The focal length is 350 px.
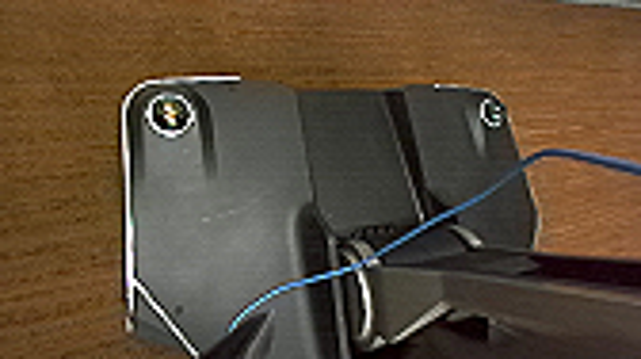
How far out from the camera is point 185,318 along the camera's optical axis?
0.384 meters

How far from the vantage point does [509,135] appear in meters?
0.645

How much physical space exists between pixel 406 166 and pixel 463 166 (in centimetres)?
9.9

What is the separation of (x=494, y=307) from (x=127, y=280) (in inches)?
14.18

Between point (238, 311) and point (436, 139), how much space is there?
0.402m

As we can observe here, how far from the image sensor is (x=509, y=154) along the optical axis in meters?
0.631

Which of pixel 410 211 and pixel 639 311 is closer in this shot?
pixel 639 311

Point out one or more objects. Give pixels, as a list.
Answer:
- thin blue cable [448, 215]

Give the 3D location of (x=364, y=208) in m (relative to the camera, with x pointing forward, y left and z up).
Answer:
(0.524, -0.066, -0.043)

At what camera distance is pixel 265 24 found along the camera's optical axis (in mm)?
666

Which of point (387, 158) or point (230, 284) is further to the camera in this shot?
point (387, 158)

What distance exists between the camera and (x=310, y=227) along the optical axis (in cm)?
44.3

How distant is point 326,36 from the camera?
2.197ft

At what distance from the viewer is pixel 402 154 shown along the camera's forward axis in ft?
1.906

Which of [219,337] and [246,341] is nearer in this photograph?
[246,341]

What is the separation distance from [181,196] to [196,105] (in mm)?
120

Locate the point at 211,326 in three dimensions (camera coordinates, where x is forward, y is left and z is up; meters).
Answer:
(0.389, 0.122, -0.165)

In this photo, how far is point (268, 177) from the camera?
0.454 m
